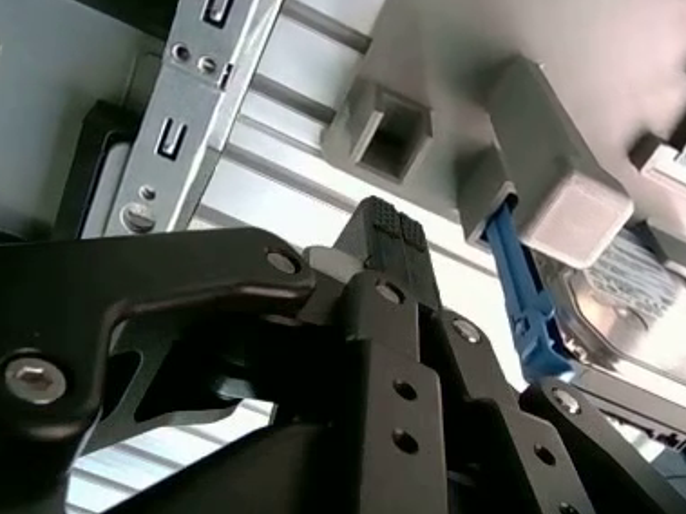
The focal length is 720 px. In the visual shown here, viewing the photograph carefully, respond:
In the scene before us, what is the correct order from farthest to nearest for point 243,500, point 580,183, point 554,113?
point 554,113, point 580,183, point 243,500

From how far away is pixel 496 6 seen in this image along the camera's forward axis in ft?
1.083

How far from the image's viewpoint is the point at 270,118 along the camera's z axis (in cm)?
36.6

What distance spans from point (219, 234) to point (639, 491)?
0.073 metres

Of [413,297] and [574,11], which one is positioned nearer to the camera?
[413,297]

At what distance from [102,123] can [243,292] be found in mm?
111

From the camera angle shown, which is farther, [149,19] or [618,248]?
[618,248]

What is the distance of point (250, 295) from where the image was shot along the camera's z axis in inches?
4.07

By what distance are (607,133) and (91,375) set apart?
13.04 inches

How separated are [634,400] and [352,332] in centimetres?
18.2

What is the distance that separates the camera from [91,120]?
0.629 feet

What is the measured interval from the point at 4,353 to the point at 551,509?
63 mm

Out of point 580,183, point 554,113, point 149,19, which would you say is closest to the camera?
point 149,19

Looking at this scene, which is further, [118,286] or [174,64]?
[174,64]

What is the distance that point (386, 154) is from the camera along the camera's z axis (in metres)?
0.341

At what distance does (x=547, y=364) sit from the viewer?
0.789 ft

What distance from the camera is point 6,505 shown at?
68 mm

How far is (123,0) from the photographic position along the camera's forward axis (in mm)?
202

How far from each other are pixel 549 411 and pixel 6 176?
0.563 ft

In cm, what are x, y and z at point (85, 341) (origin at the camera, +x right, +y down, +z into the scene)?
(-2.8, 0.9, 7.9)

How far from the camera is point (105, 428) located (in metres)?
0.092

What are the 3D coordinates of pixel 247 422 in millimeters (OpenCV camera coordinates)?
(-63, 109, 466)

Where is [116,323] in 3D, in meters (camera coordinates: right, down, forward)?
(-0.027, 0.008, 0.085)
